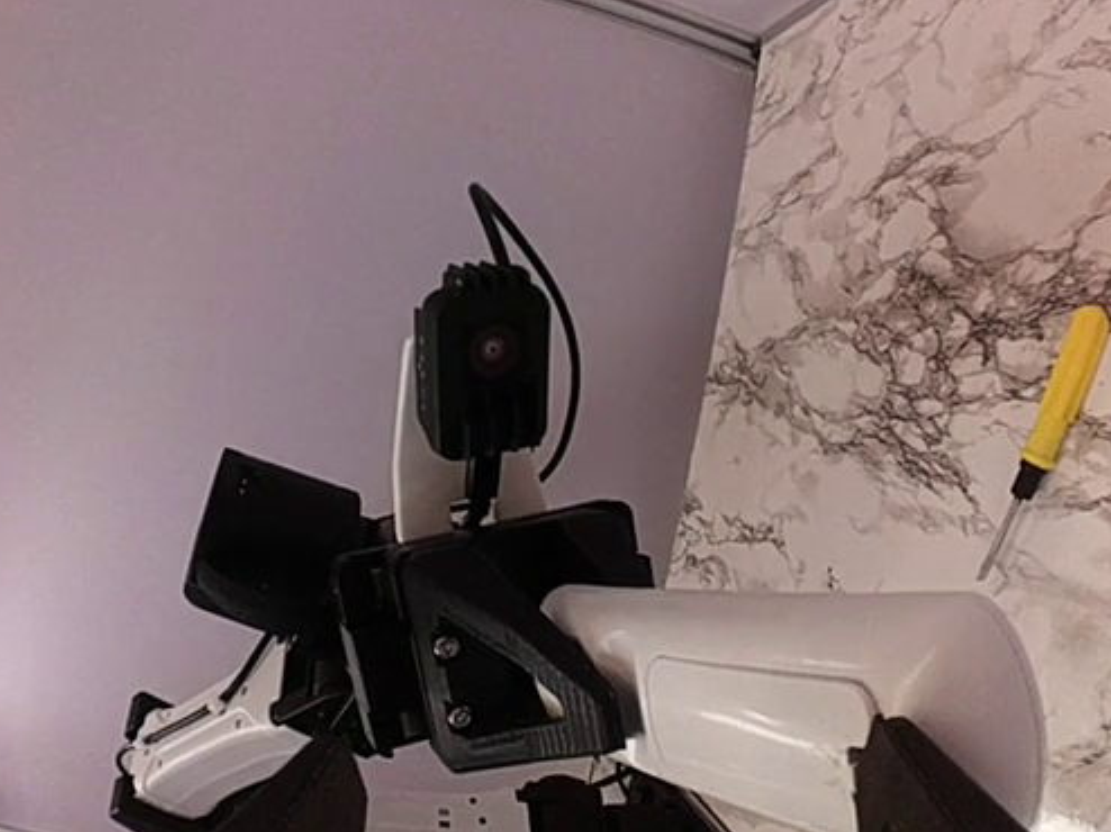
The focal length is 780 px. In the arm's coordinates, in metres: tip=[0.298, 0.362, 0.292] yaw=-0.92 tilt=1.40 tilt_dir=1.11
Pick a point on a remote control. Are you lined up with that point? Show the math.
Remote control: at (817, 700)
Going straight down, the gripper lands at: (827, 768)
Error right in the image ≈ 0.001 m
Error up in the image ≈ 0.011 m
Image right, in the arm's axes = (cos(yaw), sin(yaw)) = (cos(-0.92), sin(-0.92)) = (0.606, -0.796)
Image up, in the arm's axes = (-sin(yaw), cos(yaw)) = (0.796, 0.606)
Move = error right × image right + error up × image up = 0.001 × (0.606, -0.796) + 0.011 × (0.796, 0.606) = (0.009, 0.006) m
Goal = tip + move = (0.298, 0.362) + (0.009, 0.006) = (0.307, 0.368) m
Length of the move = √(0.009² + 0.006²) = 0.011 m
Lined up (within 0.02 m)? 0.011 < 0.02, so yes
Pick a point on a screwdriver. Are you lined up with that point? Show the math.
Screwdriver: at (1046, 426)
Going straight down, the gripper lands at: (827, 768)
Error right in the image ≈ -0.085 m, after correcting for the viewing angle (in raw pixels, the point is right of the landing spot)
Error up in the image ≈ 0.161 m
Image right, in the arm's axes = (cos(yaw), sin(yaw)) = (cos(-0.92), sin(-0.92)) = (0.606, -0.796)
Image up, in the arm's axes = (-sin(yaw), cos(yaw)) = (0.796, 0.606)
Move = error right × image right + error up × image up = -0.085 × (0.606, -0.796) + 0.161 × (0.796, 0.606) = (0.077, 0.165) m
Goal = tip + move = (0.298, 0.362) + (0.077, 0.165) = (0.375, 0.527) m
Length of the move = √(0.077² + 0.165²) = 0.182 m
Lined up (within 0.02 m)? 0.182 ≥ 0.02, so no
